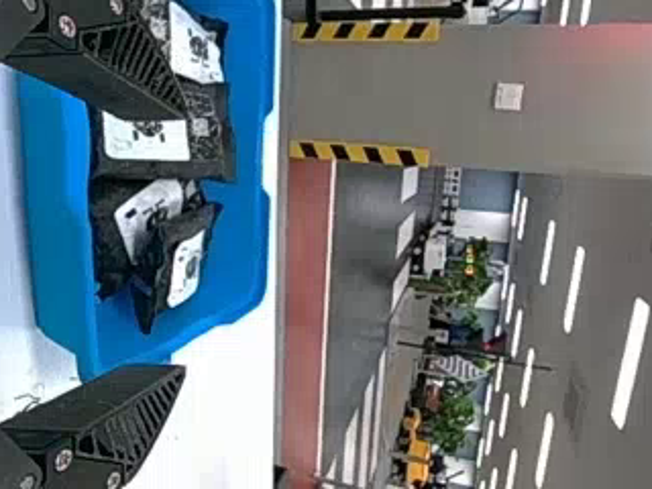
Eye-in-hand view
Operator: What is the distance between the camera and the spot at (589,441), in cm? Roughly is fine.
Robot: 488 centimetres
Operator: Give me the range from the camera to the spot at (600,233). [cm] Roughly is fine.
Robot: 540 centimetres
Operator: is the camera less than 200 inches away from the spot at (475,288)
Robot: nope
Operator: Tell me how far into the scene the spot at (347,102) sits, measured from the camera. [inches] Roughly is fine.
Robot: 94 inches
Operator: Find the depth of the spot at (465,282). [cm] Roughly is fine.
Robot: 936 centimetres
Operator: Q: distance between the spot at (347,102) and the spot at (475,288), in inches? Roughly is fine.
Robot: 311 inches
